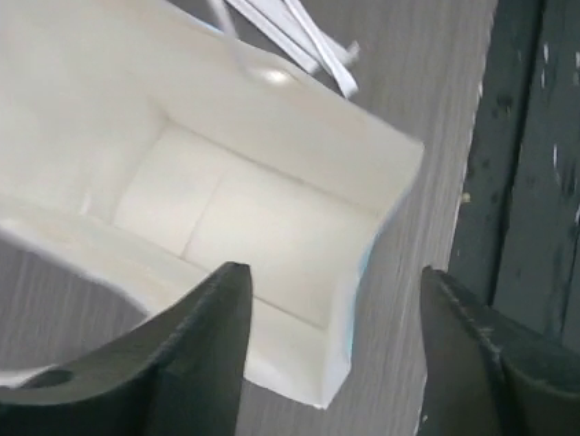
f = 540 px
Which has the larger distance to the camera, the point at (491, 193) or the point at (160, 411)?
point at (491, 193)
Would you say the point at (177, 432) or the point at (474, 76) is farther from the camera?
point at (474, 76)
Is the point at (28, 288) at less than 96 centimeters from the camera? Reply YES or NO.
YES.
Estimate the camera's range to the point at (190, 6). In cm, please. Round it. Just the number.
52
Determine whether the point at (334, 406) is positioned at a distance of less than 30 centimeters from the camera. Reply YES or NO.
NO.
